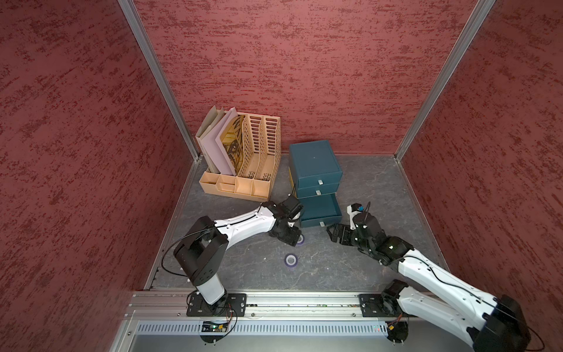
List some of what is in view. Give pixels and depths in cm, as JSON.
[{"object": "purple tape roll", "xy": [291, 260], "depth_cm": 85.7}, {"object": "aluminium front rail", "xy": [267, 314], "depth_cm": 74.8}, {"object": "beige plastic desk organizer", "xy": [263, 139], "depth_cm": 112.0}, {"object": "grey-beige folder", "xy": [215, 115], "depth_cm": 96.8}, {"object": "yellow patterned book", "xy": [232, 139], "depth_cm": 98.7}]
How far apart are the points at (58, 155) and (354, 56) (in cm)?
98.7
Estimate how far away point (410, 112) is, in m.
1.06
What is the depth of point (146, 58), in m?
0.83
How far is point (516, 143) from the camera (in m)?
0.63
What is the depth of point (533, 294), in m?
0.58
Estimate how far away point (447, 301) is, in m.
0.48
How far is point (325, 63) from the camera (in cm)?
86.8
